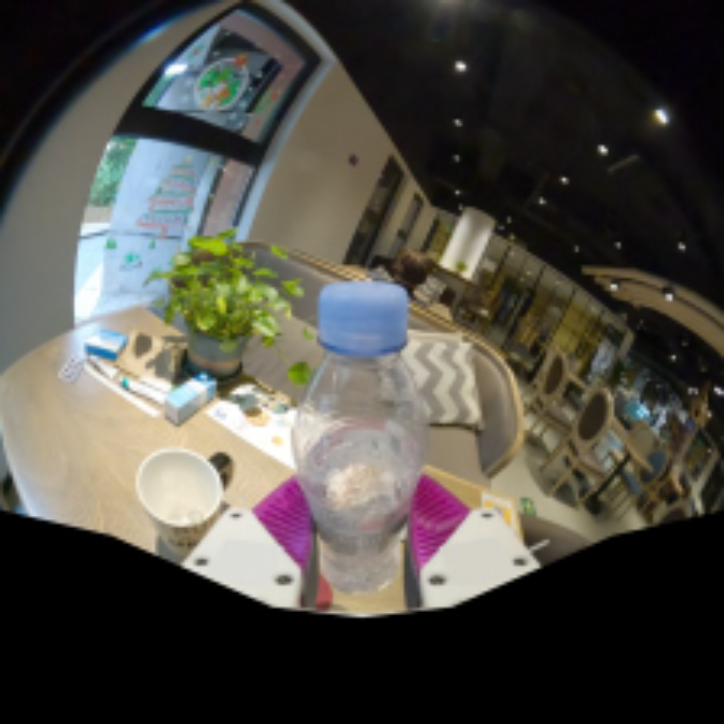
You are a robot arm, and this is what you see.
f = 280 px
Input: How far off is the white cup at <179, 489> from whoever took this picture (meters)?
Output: 0.24
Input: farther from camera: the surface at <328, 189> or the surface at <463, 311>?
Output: surface at <463, 311>
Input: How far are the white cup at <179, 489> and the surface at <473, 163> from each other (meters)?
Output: 4.46
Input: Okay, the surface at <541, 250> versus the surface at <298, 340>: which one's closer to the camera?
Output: surface at <298, 340>
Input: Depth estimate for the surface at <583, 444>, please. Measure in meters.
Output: 1.71
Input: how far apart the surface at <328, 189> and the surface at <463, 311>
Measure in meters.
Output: 3.52
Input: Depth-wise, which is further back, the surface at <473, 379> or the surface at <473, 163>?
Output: surface at <473, 163>
